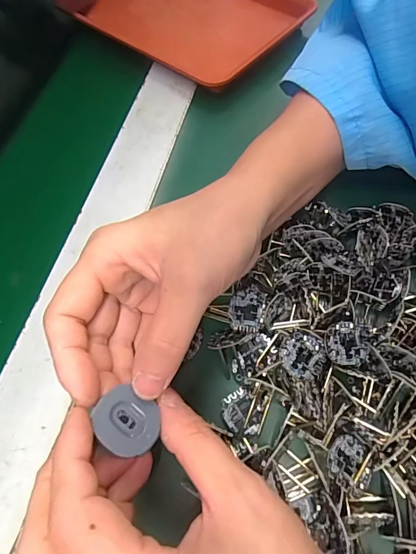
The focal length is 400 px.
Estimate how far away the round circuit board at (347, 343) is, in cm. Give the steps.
Endpoints: (347, 321), (347, 366)
True size ≈ 2.5 cm
Size in pixels = 366 - 321 = 45 px
Distance from the camera = focal length × true size / size in pixels = 400 × 2.5 / 45 = 22.2 cm
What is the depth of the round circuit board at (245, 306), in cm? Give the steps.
Endpoints: (250, 286), (250, 331)
True size ≈ 2.6 cm
Size in pixels = 331 - 286 = 45 px
Distance from the camera = focal length × true size / size in pixels = 400 × 2.6 / 45 = 23.1 cm
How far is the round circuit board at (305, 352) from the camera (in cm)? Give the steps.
Endpoints: (302, 330), (302, 379)
True size ≈ 2.6 cm
Size in pixels = 379 - 330 = 49 px
Distance from the camera = focal length × true size / size in pixels = 400 × 2.6 / 49 = 21.2 cm
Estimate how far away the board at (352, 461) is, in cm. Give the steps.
Endpoints: (346, 433), (346, 489)
True size ≈ 2.6 cm
Size in pixels = 489 - 433 = 56 px
Distance from the camera = focal length × true size / size in pixels = 400 × 2.6 / 56 = 18.6 cm
